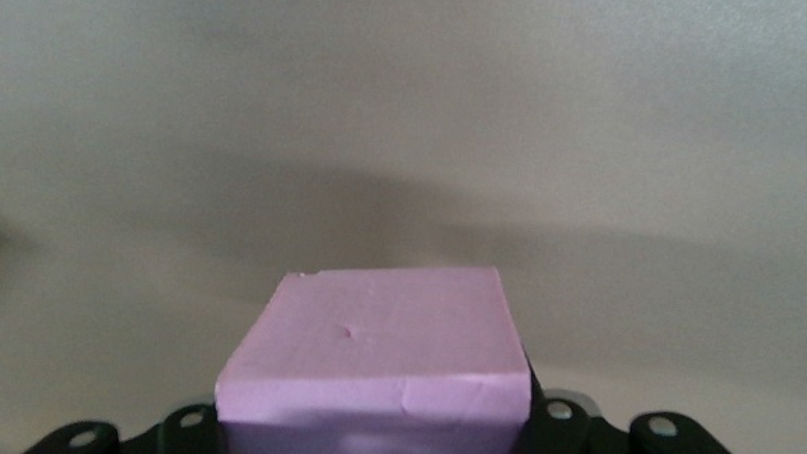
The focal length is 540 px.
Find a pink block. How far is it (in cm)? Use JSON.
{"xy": [371, 379], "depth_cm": 10.6}
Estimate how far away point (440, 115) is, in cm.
21.7
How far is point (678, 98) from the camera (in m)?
0.205
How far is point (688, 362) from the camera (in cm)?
23.9
